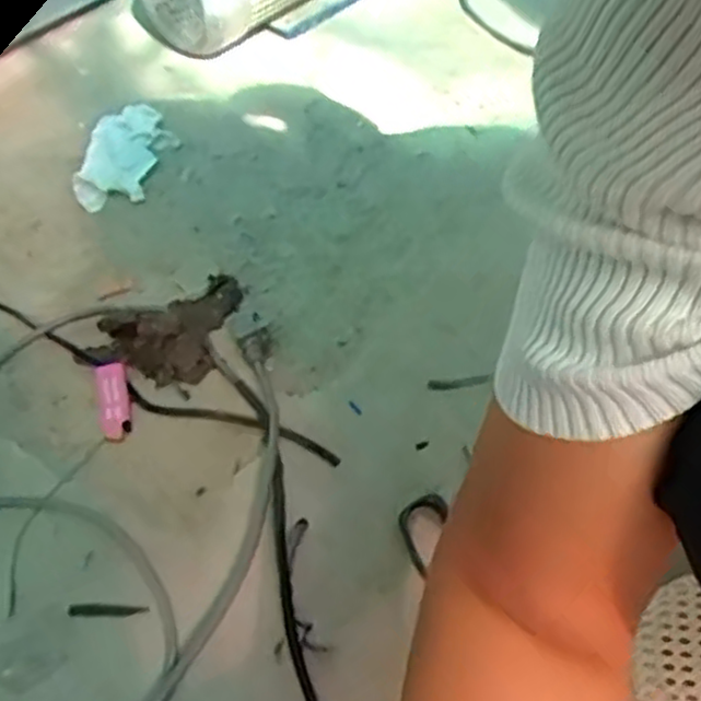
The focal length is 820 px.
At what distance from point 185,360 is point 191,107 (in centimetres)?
34.3

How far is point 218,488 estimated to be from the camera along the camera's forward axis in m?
0.57

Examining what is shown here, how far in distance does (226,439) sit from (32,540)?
14.5 cm

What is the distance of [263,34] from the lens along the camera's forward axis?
0.93m

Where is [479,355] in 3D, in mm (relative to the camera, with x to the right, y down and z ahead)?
(101, 4, 643)

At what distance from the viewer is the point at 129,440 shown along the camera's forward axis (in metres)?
0.59

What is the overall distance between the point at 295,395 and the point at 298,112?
0.38m

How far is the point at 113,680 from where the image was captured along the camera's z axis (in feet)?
1.59

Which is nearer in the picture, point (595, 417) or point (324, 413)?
point (595, 417)

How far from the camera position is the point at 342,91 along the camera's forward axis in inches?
34.60

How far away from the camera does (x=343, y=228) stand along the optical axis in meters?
0.76

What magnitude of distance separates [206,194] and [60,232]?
14.0 centimetres

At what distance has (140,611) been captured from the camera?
1.679 feet

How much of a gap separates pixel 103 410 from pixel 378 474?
0.21 metres

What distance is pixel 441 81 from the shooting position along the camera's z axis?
0.93 metres

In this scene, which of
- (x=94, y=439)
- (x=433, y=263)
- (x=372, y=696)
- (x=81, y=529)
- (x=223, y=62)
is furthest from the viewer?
(x=223, y=62)

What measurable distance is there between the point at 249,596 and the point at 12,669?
0.15 meters

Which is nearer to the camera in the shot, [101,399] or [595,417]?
[595,417]

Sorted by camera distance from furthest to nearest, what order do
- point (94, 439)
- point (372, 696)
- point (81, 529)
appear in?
point (94, 439)
point (81, 529)
point (372, 696)

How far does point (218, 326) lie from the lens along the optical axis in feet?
2.18

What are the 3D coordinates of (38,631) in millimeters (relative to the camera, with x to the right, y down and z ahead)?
(-191, 172, 505)

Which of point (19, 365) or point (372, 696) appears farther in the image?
point (19, 365)

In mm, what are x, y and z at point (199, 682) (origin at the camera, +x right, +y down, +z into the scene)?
(-87, 192, 474)
